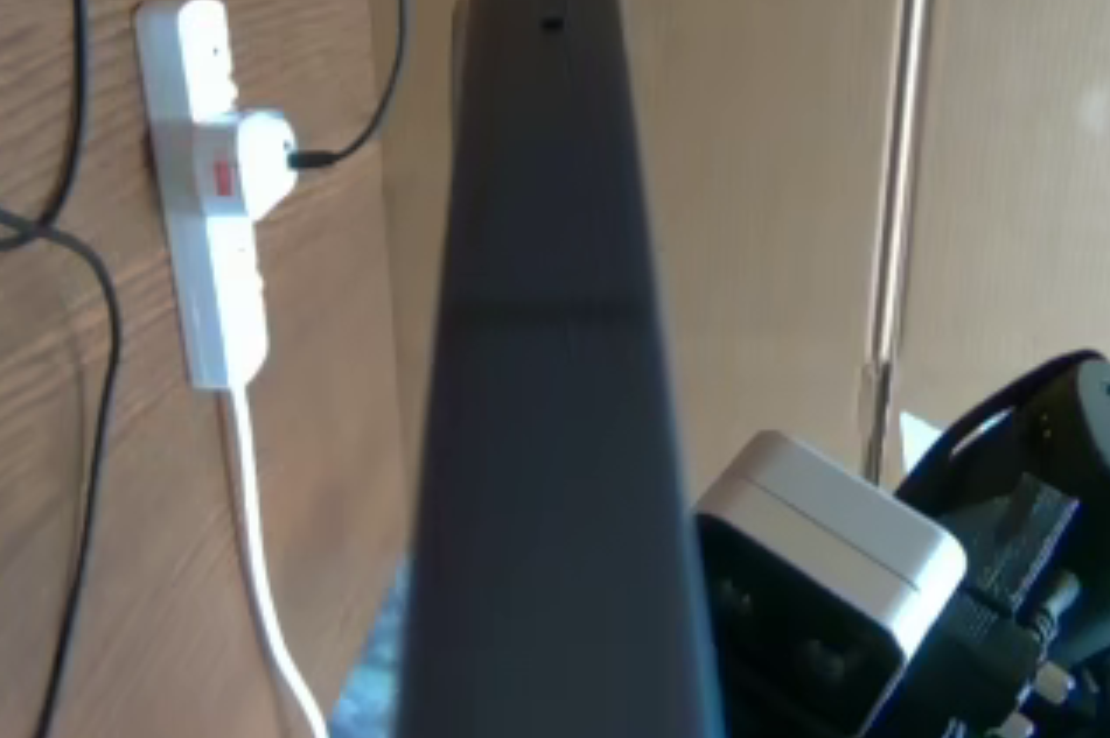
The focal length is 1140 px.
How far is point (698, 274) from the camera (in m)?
0.989
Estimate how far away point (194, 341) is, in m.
0.611
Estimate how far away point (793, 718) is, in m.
0.213
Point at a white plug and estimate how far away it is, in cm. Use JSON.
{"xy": [218, 145], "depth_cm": 56.1}
